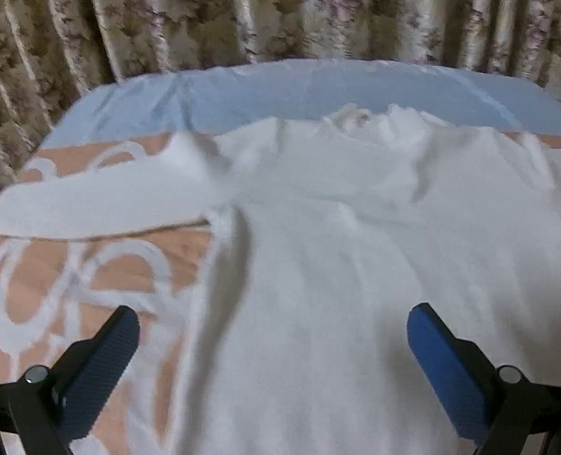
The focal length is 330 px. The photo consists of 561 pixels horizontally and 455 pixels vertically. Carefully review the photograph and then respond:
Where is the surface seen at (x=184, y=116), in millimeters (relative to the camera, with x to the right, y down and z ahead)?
(-143, -166, 454)

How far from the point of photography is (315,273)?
0.26 meters

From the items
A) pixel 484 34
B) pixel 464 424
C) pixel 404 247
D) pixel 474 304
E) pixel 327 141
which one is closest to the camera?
pixel 464 424

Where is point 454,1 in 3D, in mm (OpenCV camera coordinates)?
(435, -545, 573)

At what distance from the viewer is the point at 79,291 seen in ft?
0.86

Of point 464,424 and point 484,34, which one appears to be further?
point 484,34

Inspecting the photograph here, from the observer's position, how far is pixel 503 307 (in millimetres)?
220

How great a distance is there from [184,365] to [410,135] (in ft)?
1.12

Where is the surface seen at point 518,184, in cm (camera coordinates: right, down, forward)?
(28.6, -4.8, 31.3)

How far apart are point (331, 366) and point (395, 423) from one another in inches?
2.41

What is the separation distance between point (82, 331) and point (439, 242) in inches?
12.82

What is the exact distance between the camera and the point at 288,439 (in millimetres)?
176

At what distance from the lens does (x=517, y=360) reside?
18.8 cm

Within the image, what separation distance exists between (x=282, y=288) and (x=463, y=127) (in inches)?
13.10

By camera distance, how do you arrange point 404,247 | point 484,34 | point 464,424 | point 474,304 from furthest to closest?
point 484,34, point 404,247, point 474,304, point 464,424

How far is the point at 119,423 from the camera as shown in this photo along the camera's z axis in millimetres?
183

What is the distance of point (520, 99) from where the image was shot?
0.47 m

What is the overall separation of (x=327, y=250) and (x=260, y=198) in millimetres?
89

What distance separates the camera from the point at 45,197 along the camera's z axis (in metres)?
0.35

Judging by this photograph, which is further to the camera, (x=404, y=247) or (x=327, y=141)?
(x=327, y=141)

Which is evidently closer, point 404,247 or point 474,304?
point 474,304

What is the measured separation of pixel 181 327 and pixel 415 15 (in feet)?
2.64

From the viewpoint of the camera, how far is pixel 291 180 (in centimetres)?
33.7
